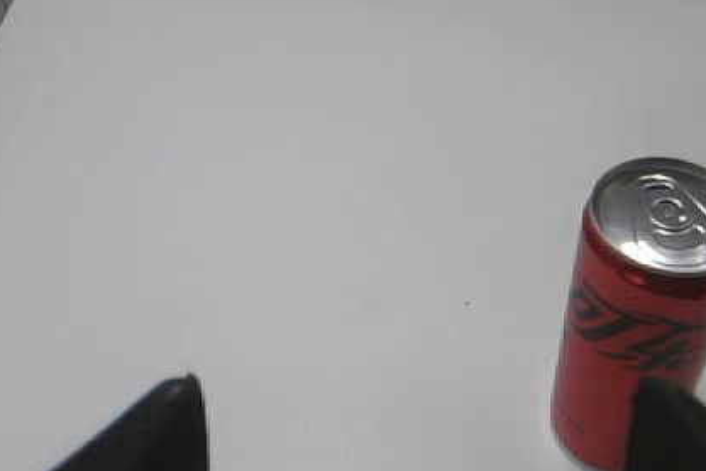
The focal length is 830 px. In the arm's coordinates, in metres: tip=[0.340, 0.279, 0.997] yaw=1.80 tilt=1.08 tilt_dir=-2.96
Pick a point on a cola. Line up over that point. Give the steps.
Cola: pixel (649, 317)
Spot straight below the gripper: below the picture
Gap right in the picture ≈ 0.091 m
Gap up in the picture ≈ 0.104 m
Picture right, in the arm's axes = (cos(yaw), sin(yaw)) = (cos(1.80), sin(1.80)) = (-0.227, 0.974)
Picture up, in the arm's axes = (-sin(yaw), cos(yaw)) = (-0.974, -0.227)
Move = gap right × picture right + gap up × picture up = 0.091 × (-0.227, 0.974) + 0.104 × (-0.974, -0.227) = (-0.122, 0.065) m
Goal = tip + move = (0.340, 0.279) + (-0.122, 0.065) = (0.218, 0.344) m
Distance to move = √((-0.122)² + 0.065²) = 0.138 m
Lined up before the move (within 0.02 m)? 0.138 ≥ 0.02, so no
